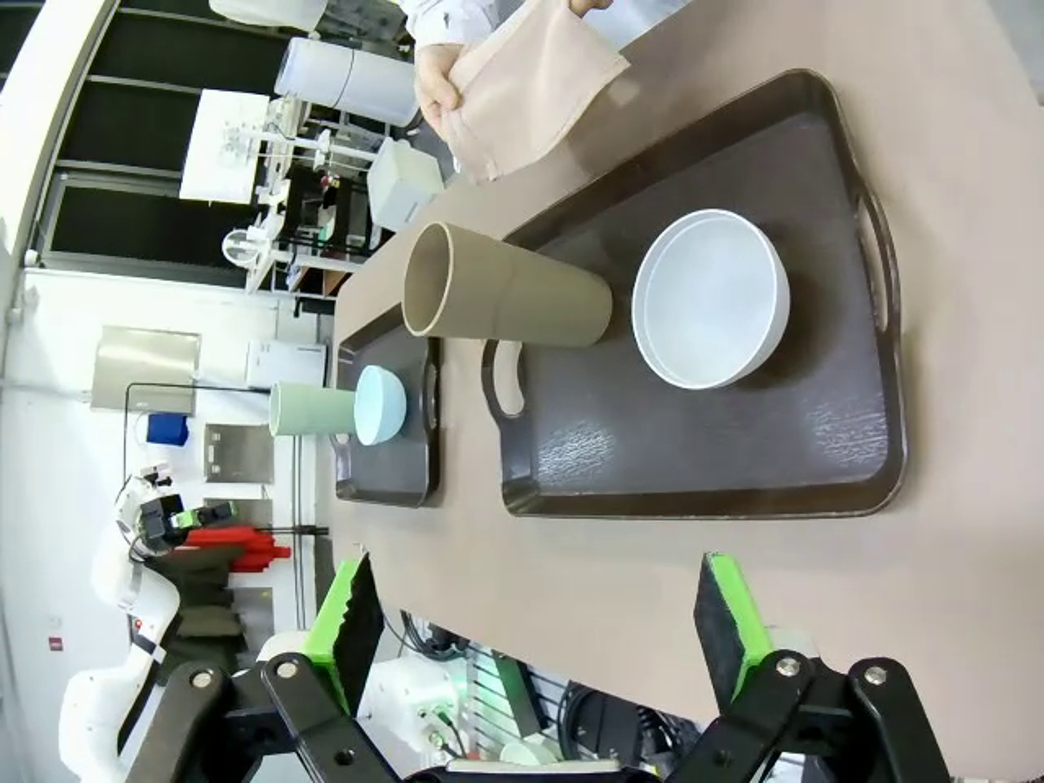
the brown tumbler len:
17.2 cm
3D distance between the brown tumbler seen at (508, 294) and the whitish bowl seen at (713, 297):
14.7 cm
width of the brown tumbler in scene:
7.2 cm
